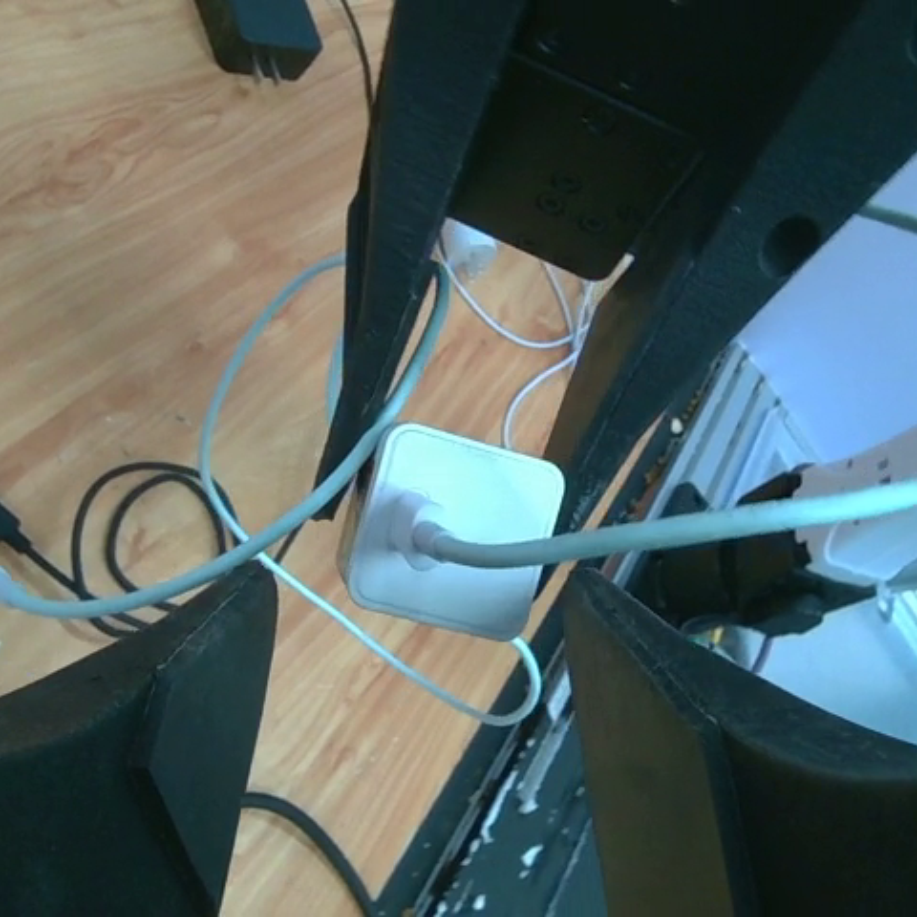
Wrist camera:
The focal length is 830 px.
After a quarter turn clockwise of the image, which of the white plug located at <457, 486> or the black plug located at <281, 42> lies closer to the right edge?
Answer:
The black plug
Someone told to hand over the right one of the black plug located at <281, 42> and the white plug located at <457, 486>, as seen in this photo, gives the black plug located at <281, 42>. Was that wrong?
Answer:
Yes
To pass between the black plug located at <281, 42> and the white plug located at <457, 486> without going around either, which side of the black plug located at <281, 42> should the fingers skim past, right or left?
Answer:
Right
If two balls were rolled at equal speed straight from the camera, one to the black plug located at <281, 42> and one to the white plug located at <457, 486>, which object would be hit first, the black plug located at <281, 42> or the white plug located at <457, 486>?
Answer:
The white plug
